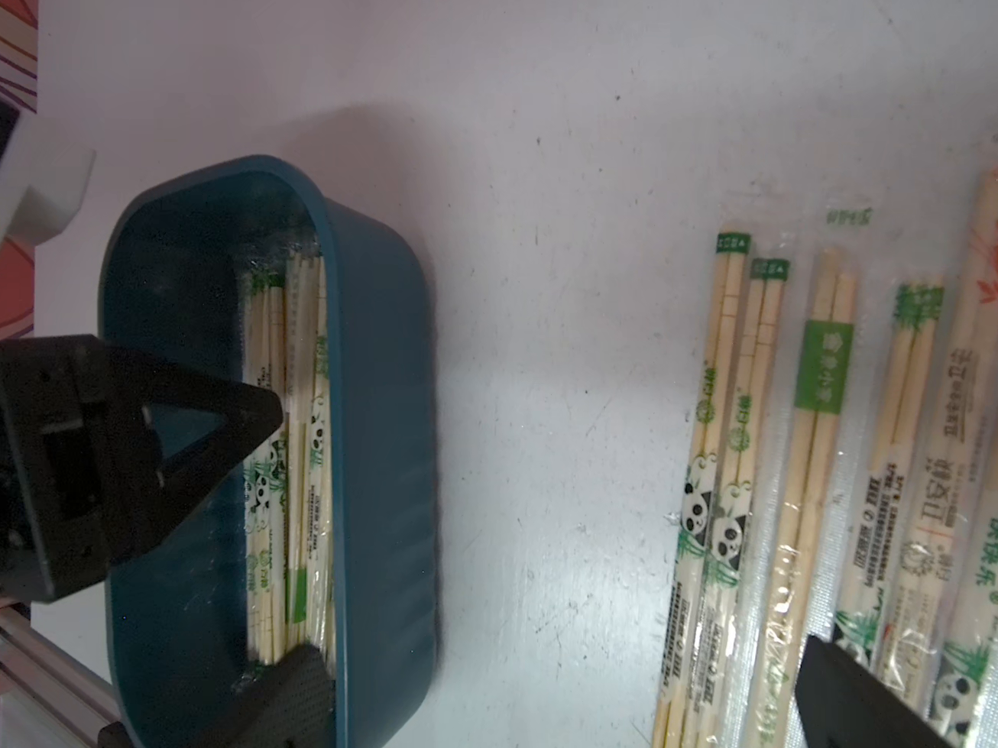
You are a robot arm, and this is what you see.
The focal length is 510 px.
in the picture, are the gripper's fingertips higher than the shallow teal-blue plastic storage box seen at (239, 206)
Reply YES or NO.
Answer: NO
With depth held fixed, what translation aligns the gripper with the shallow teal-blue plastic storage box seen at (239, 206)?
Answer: left 0.152 meters; up 0.050 meters
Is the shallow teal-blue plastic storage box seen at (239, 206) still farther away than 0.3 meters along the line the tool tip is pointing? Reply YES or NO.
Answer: NO
